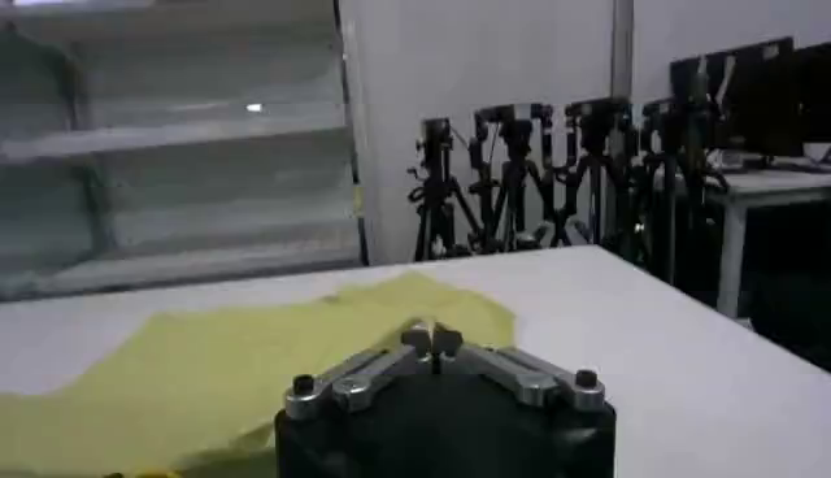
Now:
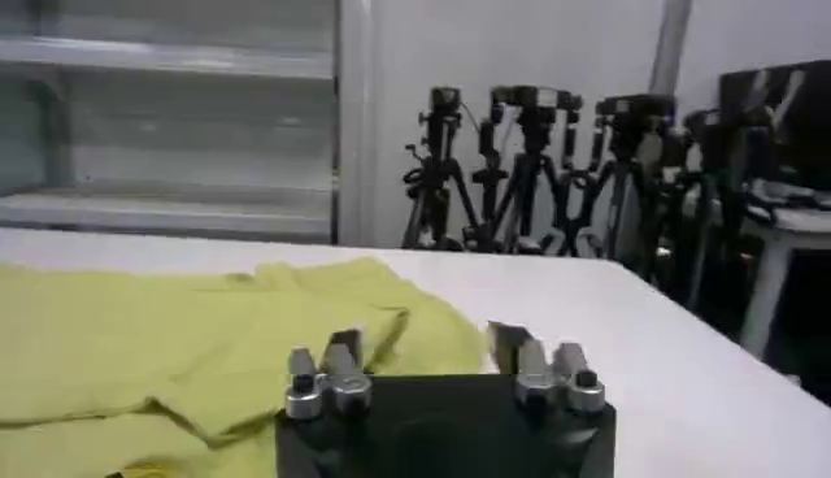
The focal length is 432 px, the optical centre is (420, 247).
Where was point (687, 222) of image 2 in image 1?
[660, 196]
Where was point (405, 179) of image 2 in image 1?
[411, 199]
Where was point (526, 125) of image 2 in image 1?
[508, 137]
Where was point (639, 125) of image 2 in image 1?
[604, 123]
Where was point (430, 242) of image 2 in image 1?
[442, 250]
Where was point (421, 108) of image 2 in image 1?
[417, 137]
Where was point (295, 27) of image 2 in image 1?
[294, 82]
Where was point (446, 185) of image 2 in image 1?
[448, 199]
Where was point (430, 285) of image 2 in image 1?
[463, 285]
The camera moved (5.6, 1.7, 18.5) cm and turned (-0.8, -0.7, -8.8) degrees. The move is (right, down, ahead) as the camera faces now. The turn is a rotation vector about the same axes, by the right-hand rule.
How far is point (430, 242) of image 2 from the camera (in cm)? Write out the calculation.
Match in image 1: (442, 250)
Lens distortion: small
Without the rotation = (442, 250) rotated by (0.8, 0.7, 8.8) degrees = (447, 248)
Shift in x = 447 - 430 = 17 px
Pixels from centre = 447 - 420 = 27 px
Depth = (focal length * move right - pixels from centre * move ahead) / shift = (432 * 5.6 - 27 * 18.5) / 17 = (2419.2 - 499.5) / 17 = 1919.7 / 17 = 112.9 cm
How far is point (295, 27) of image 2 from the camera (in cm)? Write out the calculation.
Match in image 1: (294, 82)
Lens distortion: small
Without the rotation = (294, 82) rotated by (0.8, 0.7, 8.8) degrees = (326, 59)
Shift in y = 59 - 27 = 32 px
Pixels from centre = 59 - 247 = -188 px
Depth = (focal length * move down - pixels from centre * move ahead) / shift = (432 * 1.7 - (-188) * 18.5) / 32 = (734.4 - (-3478)) / 32 = 4212.4 / 32 = 131.6 cm
